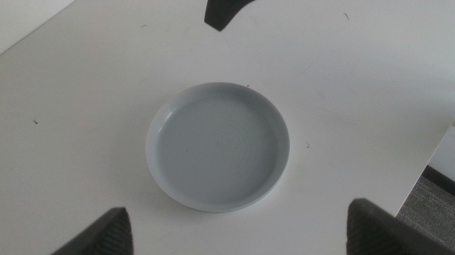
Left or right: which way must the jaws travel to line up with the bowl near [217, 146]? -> left
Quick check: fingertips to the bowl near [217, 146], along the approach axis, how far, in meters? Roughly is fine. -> 0.34
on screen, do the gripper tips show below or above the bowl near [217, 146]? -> below
